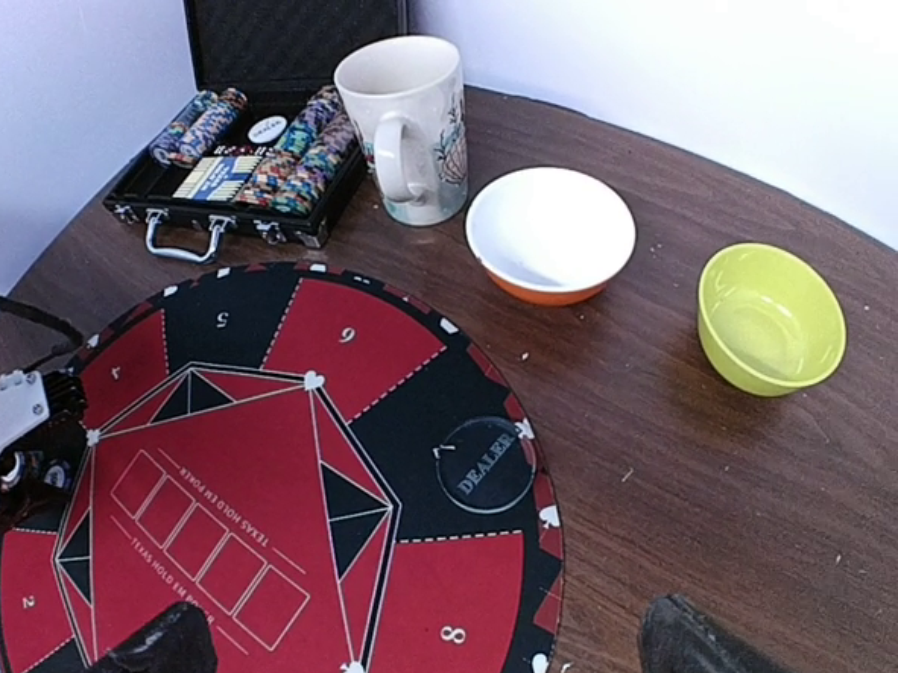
### If I'm looking through this camera, how far away is the mug?
A: 34.0 centimeters B: 50.5 centimeters
A

### What's the sideways correction so the jaws line up with the orange bowl at (552, 234)?
A: left 10.1 centimeters B: right 10.1 centimeters
B

### Please tell me the depth of the green bowl at (771, 318) as seen from the camera.
A: 31.9 centimeters B: 21.7 centimeters
A

